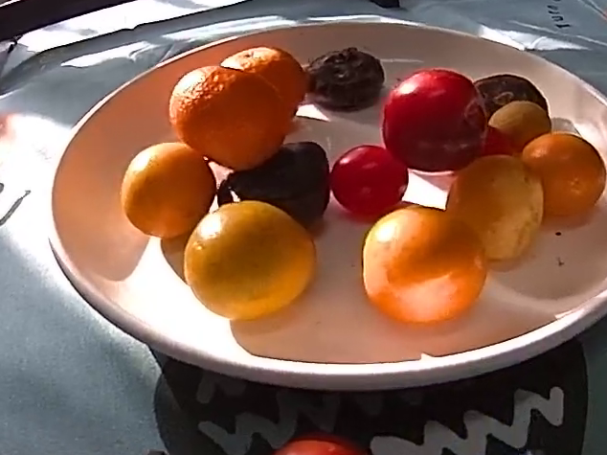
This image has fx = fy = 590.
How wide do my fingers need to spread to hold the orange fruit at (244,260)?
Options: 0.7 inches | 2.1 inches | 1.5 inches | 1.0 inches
1.5 inches
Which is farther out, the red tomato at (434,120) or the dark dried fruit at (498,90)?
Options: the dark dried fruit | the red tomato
the dark dried fruit
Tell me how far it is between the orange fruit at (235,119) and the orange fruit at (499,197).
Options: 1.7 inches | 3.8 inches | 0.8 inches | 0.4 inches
3.8 inches
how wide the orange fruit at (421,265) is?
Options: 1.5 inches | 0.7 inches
1.5 inches
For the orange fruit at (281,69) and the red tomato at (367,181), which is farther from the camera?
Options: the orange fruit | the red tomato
the orange fruit
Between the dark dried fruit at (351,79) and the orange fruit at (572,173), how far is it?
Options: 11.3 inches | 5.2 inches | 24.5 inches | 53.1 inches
5.2 inches
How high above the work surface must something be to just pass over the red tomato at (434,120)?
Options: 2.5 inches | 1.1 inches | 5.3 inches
2.5 inches
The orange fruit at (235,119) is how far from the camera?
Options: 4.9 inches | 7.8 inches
7.8 inches
